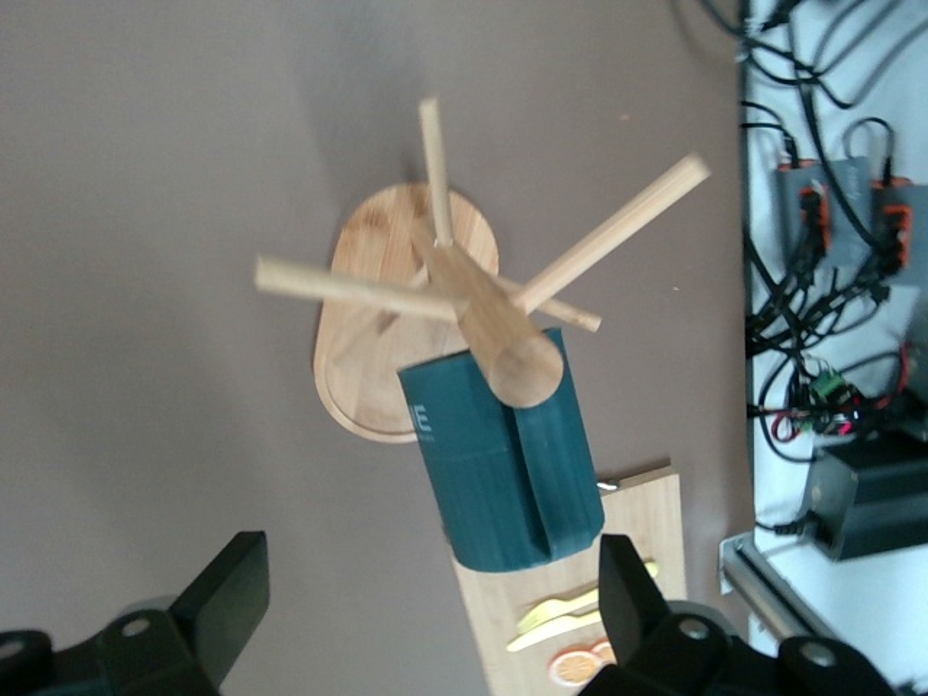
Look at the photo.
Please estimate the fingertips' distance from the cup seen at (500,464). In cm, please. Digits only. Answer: 6.8
